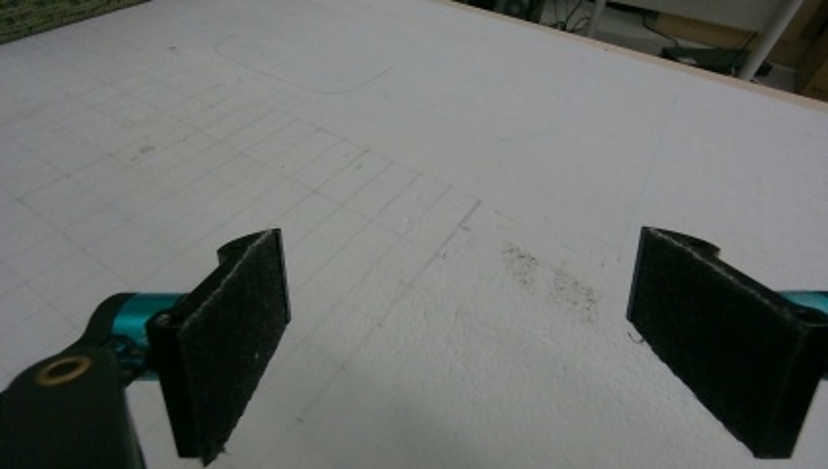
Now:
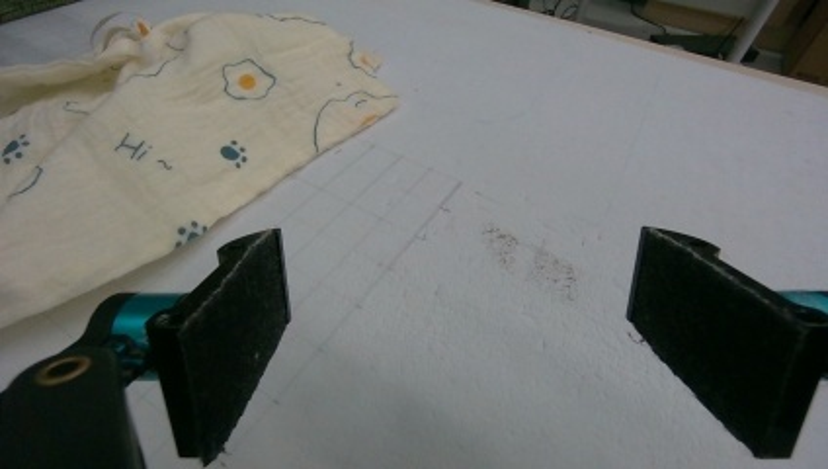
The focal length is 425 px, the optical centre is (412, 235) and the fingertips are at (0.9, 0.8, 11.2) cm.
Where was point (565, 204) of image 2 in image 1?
[584, 224]
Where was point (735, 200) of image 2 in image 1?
[755, 222]
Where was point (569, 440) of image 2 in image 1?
[591, 467]
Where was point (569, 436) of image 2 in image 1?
[591, 463]
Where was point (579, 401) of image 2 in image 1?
[600, 427]
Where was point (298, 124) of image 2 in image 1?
[315, 138]
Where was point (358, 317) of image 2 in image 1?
[380, 336]
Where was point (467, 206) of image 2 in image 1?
[487, 225]
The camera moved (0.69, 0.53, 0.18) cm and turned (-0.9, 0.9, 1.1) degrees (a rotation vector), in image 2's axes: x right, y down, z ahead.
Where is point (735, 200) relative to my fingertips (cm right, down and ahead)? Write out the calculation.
In image 1: (755, 222)
Lens distortion: small
Without the rotation = (755, 222) rotated by (0.9, -0.9, -1.1) degrees = (744, 209)
Shift in x = 744 - 735 = 9 px, too small to triangulate
Estimated depth ~ 23.8 cm
Right of the camera ~ 18.3 cm
Down from the camera ~ -2.0 cm
Offset = (right, down, depth) - fingertips = (18.3, -2.0, 23.8) - (0.9, 0.8, 11.2) = (17.4, -2.8, 12.6) cm
Between the fingers? no
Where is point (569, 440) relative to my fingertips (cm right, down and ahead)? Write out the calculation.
In image 1: (591, 467)
Lens distortion: small
Without the rotation = (591, 467) rotated by (0.9, -0.9, -1.1) degrees = (586, 454)
Shift in x = 586 - 569 = 17 px
Pixels from centre = 586 - 412 = 174 px
Depth = (focal length * move right - pixels from centre * move ahead) / shift = (425 * 0.69 - 174 * 0.18) / 17 = (293.25 - 31.32) / 17 = 261.93 / 17 = 15.4 cm
Right of the camera = (x - centre x) * depth / focal length = (569 - 412) * 15.4 / 425 = 5.7 cm
Down from the camera = (y - centre y) * depth / focal length = (440 - 235) * 15.4 / 425 = 7.4 cm
Offset = (right, down, depth) - fingertips = (5.7, 7.4, 15.4) - (0.9, 0.8, 11.2) = (4.8, 6.6, 4.2) cm
Between the fingers? no
